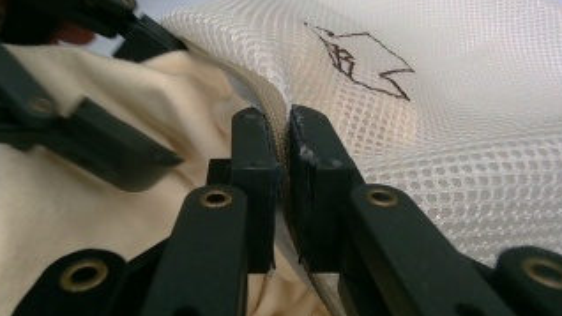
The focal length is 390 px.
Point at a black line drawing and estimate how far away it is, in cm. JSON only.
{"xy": [361, 59], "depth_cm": 25.6}
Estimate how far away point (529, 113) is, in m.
0.233
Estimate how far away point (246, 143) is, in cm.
8.6
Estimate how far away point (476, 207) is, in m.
0.129
